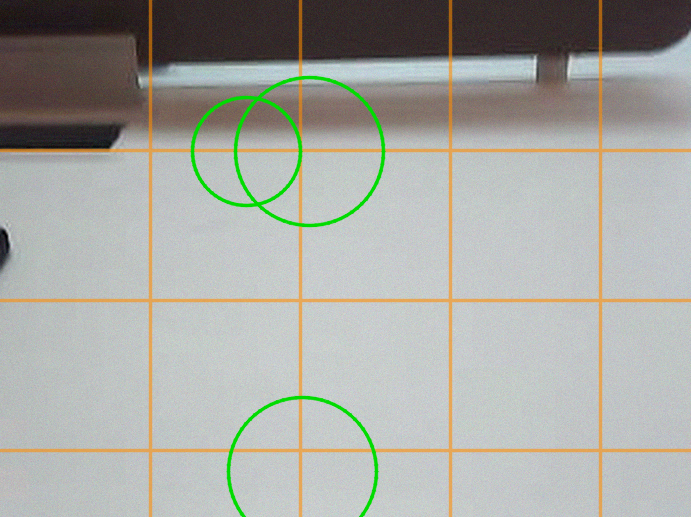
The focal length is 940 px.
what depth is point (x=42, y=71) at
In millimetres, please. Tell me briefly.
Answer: Estimated at 734 mm.
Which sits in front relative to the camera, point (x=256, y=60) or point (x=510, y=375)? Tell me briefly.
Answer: Point (x=510, y=375).
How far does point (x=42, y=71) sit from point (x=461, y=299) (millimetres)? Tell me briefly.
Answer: approx 431 mm
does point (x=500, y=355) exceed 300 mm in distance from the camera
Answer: Yes.
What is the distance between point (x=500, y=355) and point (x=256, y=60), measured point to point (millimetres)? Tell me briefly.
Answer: 413 mm or so.
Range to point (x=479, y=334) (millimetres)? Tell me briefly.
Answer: Around 440 mm.
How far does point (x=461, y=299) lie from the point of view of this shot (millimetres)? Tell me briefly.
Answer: Point (x=461, y=299) sits about 470 mm away.
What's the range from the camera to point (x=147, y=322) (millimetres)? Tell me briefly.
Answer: Approximately 458 mm.
